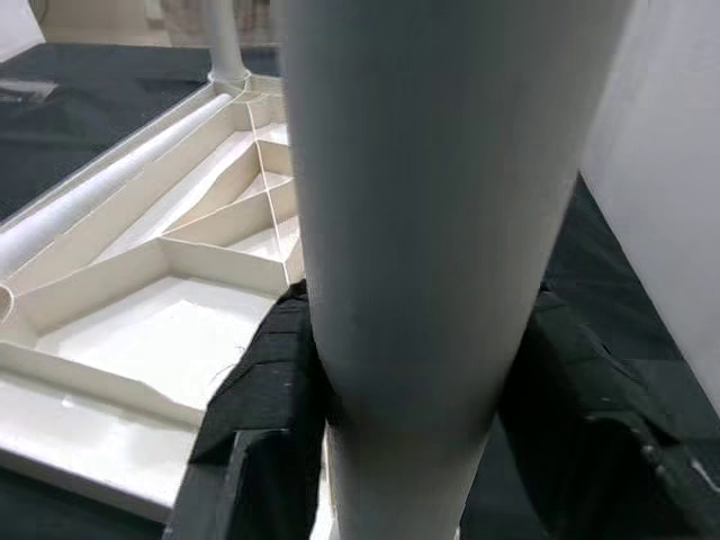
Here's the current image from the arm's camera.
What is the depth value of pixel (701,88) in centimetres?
I'd estimate 31.4 cm.

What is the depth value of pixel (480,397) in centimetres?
I'd estimate 6.9 cm.

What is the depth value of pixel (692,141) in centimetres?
I'd estimate 31.8 cm.

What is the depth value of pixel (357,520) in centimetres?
I'd estimate 9.5 cm.

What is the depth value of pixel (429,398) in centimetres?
I'd estimate 6.4 cm.

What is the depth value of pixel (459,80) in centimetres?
I'd estimate 4.4 cm.

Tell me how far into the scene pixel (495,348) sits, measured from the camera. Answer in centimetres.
I'd say 6.2 cm.

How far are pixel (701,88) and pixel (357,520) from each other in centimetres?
The distance is about 36.6 cm.

